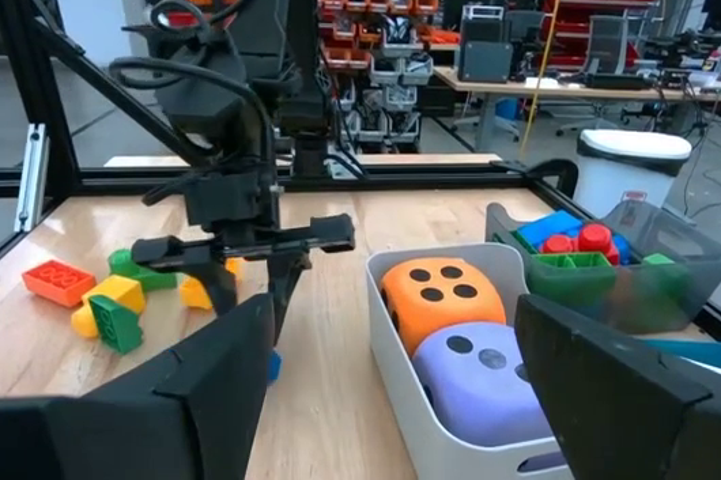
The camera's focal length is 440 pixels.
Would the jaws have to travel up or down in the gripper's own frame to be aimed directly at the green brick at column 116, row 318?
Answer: down
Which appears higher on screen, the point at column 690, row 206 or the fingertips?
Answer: the point at column 690, row 206
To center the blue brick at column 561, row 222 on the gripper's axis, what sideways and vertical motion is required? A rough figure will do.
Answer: 21 cm right / 9 cm down
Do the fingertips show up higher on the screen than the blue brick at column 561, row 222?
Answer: no
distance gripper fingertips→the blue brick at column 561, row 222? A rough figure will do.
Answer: 42 cm
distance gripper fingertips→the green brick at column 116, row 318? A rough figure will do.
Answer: 32 cm
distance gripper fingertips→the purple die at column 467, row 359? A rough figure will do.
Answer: 17 cm
